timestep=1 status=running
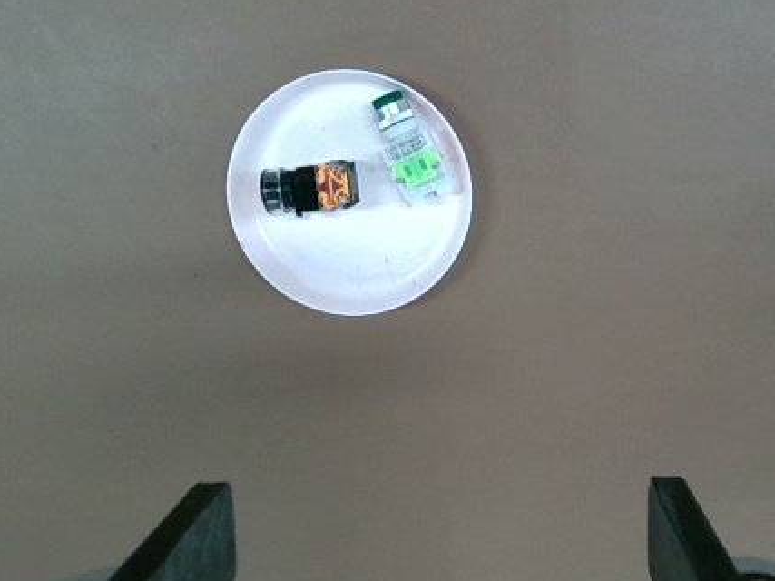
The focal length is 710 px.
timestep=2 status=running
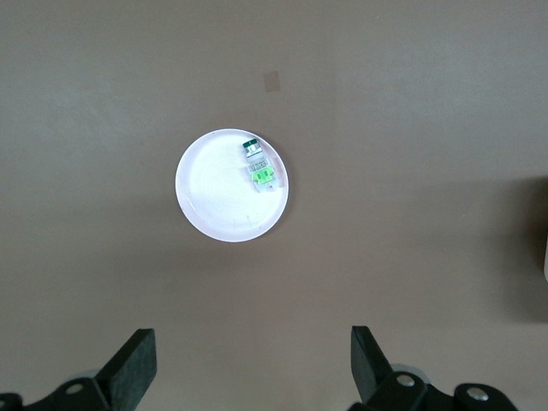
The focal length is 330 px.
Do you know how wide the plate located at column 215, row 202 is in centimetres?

18.6 centimeters.

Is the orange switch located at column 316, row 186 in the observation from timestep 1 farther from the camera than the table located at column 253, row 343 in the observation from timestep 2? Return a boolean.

False

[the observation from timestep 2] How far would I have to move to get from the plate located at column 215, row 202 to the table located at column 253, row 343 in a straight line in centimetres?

27.5 centimeters.

